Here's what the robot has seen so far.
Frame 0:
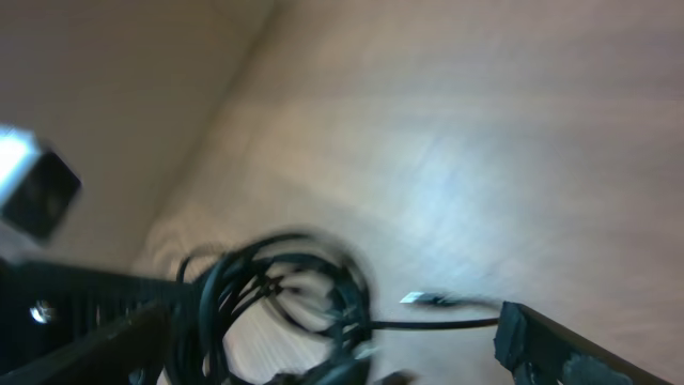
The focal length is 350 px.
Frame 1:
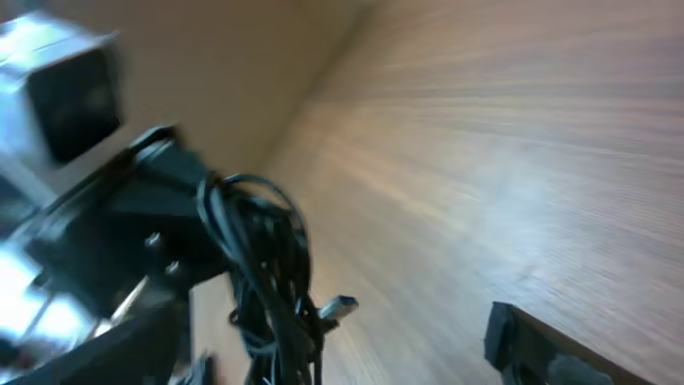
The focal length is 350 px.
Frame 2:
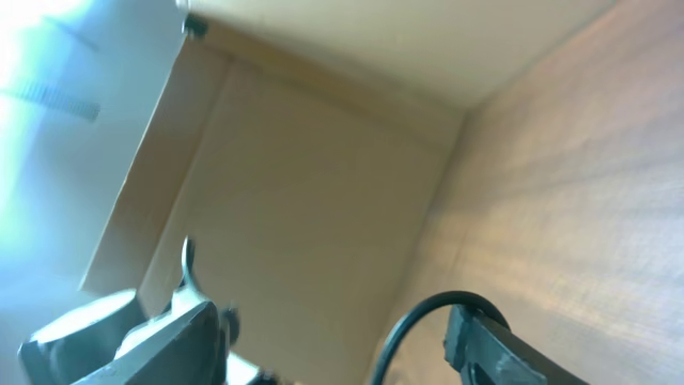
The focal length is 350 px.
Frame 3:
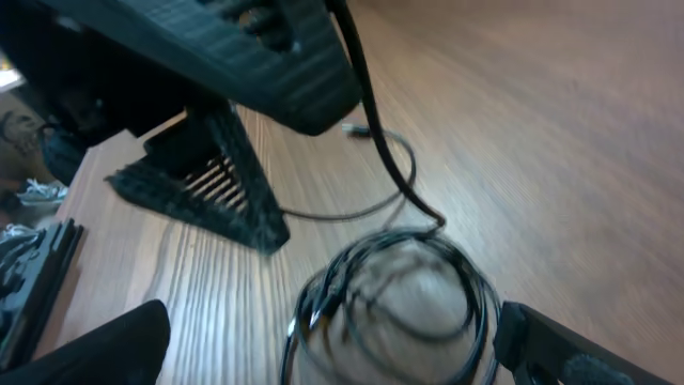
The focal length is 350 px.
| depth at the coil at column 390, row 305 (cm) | 23.2 |
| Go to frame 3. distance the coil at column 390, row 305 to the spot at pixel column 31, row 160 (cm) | 237.4 |
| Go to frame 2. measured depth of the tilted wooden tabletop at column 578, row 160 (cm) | 38.0 |
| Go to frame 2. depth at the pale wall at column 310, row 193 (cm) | 85.8 |
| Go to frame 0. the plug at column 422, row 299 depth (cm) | 27.0 |
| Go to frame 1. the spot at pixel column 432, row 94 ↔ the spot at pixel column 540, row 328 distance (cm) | 39.9 |
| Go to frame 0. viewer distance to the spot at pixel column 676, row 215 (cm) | 18.8 |
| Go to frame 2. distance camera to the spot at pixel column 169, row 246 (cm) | 86.7 |
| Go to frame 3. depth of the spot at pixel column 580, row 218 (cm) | 23.4 |
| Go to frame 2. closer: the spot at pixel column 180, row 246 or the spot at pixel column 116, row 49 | spot at pixel column 180, row 246 |
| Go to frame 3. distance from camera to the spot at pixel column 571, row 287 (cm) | 20.7 |
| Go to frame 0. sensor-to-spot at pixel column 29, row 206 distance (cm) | 16.7 |
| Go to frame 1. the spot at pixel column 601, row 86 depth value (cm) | 26.4 |
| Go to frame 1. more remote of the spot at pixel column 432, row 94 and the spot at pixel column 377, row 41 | spot at pixel column 377, row 41 |
